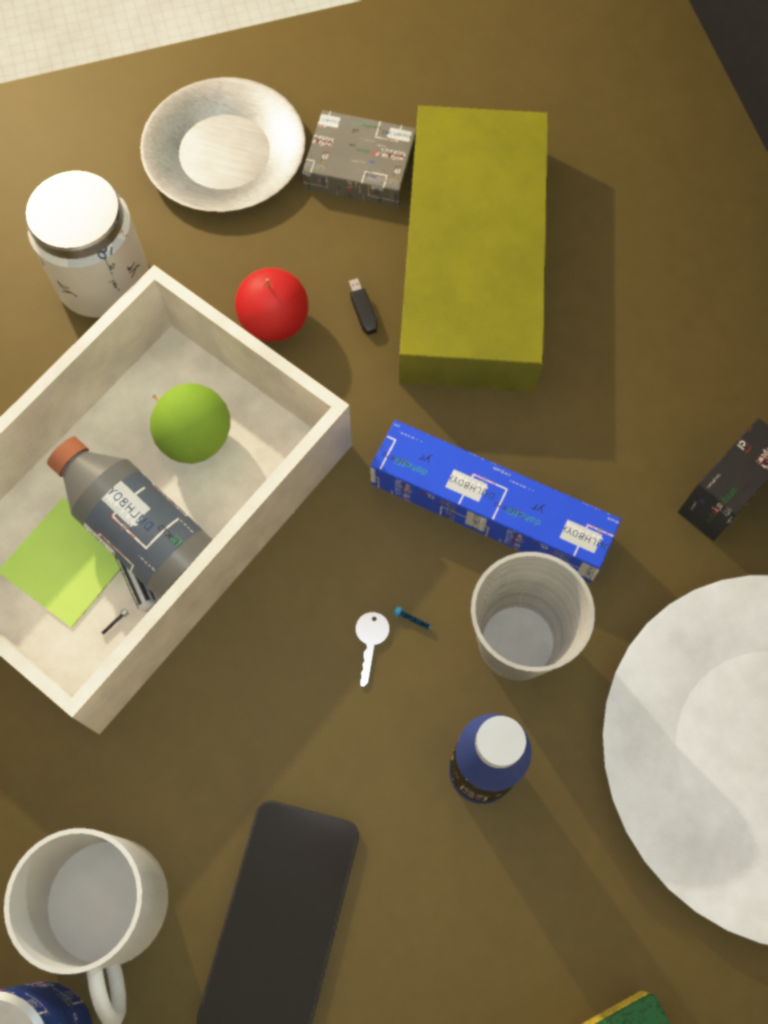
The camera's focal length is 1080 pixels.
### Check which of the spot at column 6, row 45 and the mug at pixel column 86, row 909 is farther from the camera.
spot at column 6, row 45

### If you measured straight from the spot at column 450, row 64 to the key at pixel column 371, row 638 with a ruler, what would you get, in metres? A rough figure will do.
0.56

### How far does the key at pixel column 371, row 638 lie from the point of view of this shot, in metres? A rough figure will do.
0.82

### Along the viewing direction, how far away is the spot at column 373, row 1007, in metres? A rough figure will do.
0.74

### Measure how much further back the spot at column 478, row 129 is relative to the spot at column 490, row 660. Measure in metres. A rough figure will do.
0.16

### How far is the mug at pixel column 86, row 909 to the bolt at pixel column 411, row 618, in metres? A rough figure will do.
0.31

